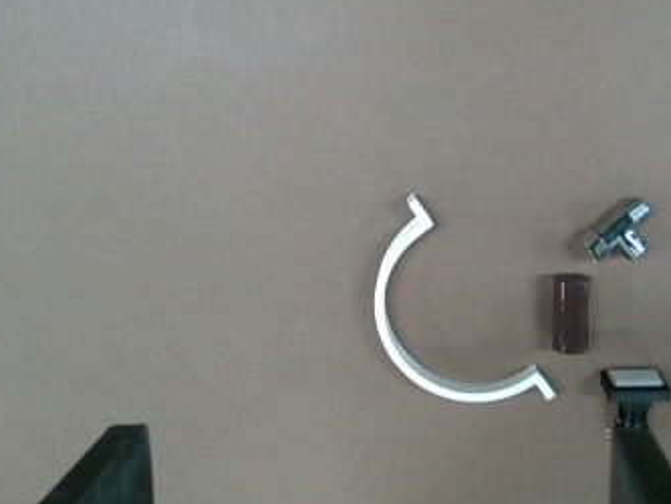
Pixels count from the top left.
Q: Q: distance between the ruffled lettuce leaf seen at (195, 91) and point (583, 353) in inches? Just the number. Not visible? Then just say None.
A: None
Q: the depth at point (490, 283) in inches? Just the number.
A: 25.2
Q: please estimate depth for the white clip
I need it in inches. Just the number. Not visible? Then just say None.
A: 25.2
